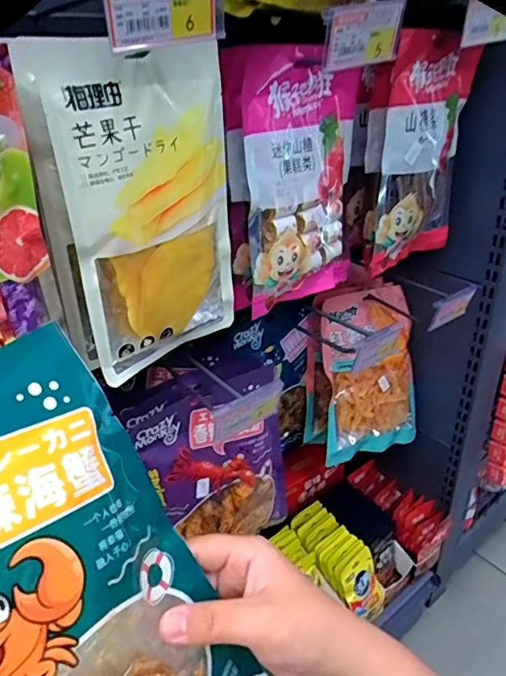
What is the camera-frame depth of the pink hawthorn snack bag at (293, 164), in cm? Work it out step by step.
Opposite edges: (300, 44), (300, 298)
True span across the line of sight ≈ 26.8 cm
Span in pixels = 298 − 44 = 254 px
Focal length ≈ 490 px
Distance = focal length × true span / span in pixels = 490 × 26.8 / 254 = 51.7 cm
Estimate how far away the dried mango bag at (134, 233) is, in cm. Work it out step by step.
Opposite edges: (54, 38), (118, 387)
True span across the line of sight ≈ 29.0 cm
Span in pixels = √((118 − 54)² + (387 − 38)²) = 355 px
Distance = focal length × true span / span in pixels = 490 × 29.0 / 355 = 40.0 cm
